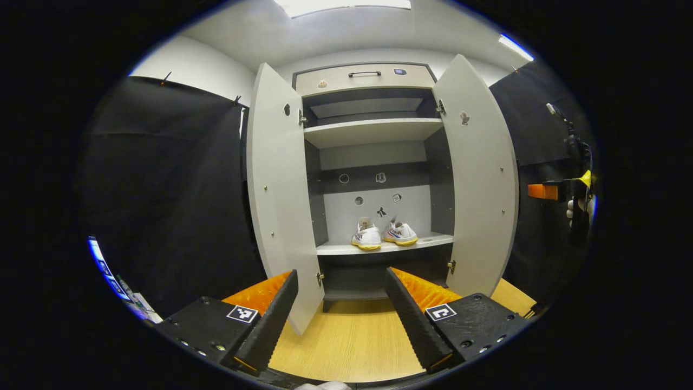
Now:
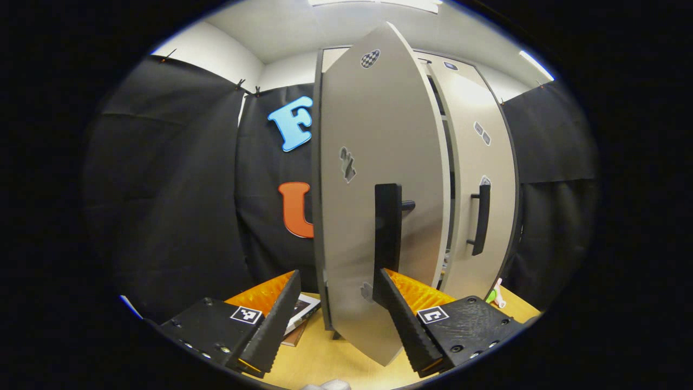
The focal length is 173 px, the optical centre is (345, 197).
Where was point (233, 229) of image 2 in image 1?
[243, 224]
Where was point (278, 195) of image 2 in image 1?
hidden
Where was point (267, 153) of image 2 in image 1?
hidden
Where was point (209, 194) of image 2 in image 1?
[221, 196]
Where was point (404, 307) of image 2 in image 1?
on the gripper
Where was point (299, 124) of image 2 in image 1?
hidden
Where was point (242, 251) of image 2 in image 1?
[251, 243]
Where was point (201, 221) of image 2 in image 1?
[216, 219]
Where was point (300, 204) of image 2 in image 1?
hidden
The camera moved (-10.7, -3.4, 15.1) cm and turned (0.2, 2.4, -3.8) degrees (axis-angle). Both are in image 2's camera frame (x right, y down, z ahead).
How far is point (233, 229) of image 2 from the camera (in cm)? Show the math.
Same point in image 1: (243, 224)
Lens distortion: too large to triangulate
Depth by eye ≈ 74.2 cm
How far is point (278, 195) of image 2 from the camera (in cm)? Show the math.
Same point in image 1: hidden, so can't triangulate
Depth by eye ≈ 83.9 cm
